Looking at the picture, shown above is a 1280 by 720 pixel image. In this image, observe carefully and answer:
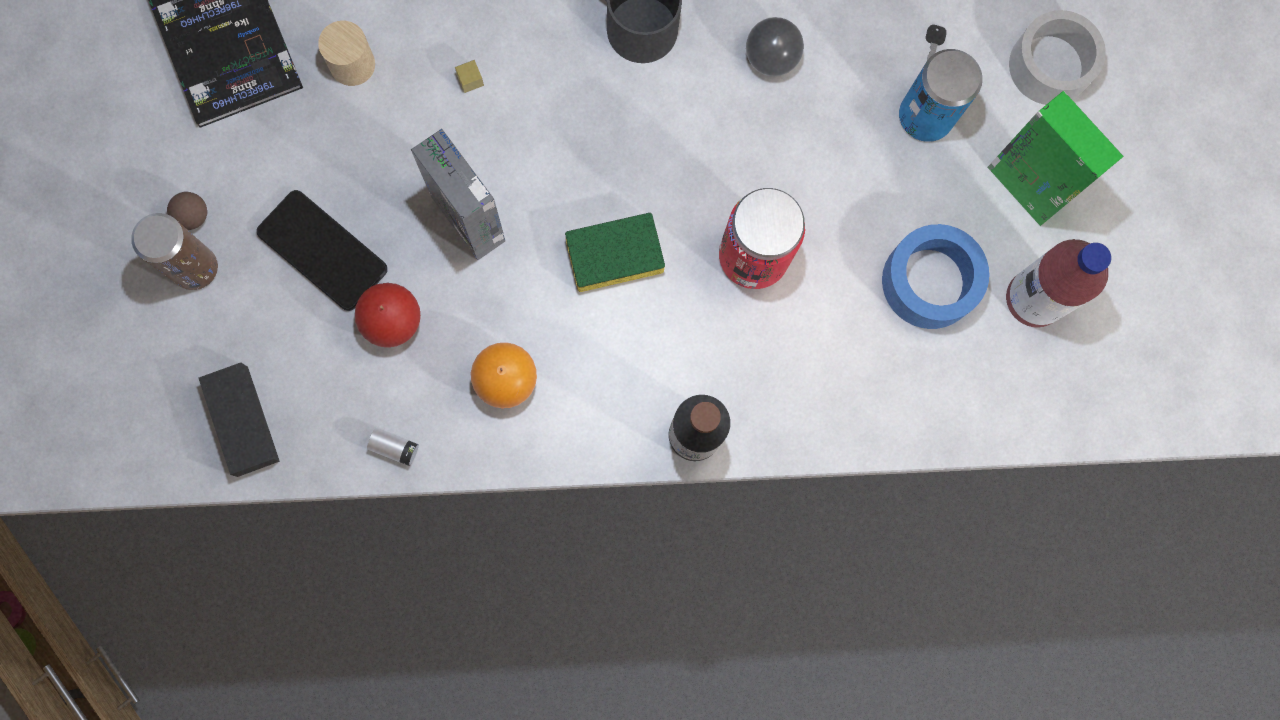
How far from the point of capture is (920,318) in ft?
4.797

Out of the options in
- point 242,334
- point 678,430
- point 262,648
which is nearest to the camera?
point 678,430

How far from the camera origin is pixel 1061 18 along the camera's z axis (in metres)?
1.518

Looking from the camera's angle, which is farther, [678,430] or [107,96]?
[107,96]

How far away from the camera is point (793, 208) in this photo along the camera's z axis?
54.12 inches

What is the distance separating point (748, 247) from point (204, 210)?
2.006ft

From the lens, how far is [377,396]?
146.7cm

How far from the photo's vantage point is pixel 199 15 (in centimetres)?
152.6

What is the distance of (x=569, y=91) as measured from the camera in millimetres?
1536

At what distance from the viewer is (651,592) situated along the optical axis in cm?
231.0

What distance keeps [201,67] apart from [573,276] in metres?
0.494

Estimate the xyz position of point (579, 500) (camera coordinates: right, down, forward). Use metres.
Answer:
(-0.107, 0.249, 2.334)

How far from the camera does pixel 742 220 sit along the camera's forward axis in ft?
4.498

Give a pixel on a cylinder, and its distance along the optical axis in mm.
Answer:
(347,53), 1471 mm

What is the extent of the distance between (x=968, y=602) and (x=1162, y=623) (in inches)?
13.63

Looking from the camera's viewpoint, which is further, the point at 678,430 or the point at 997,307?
the point at 997,307

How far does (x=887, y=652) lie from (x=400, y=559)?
86.9 centimetres

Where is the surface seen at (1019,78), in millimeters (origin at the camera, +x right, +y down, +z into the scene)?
(444, -329, 1536)
